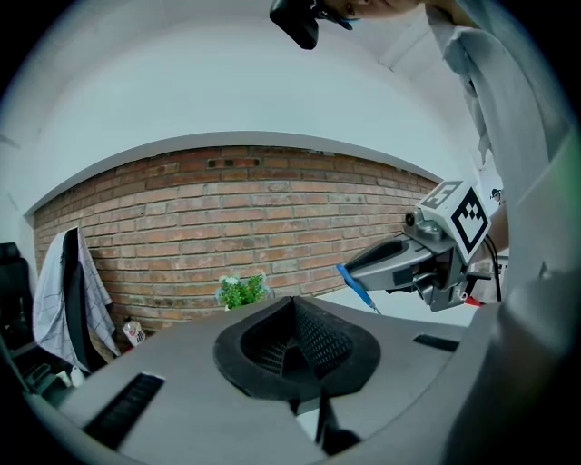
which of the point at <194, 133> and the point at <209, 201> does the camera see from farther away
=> The point at <209, 201>.
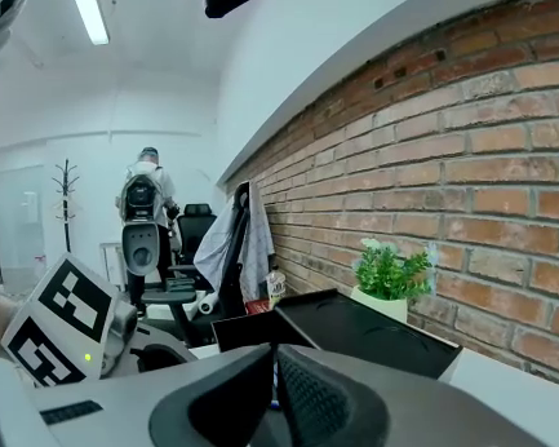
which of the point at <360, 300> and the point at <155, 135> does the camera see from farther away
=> The point at <155, 135>.
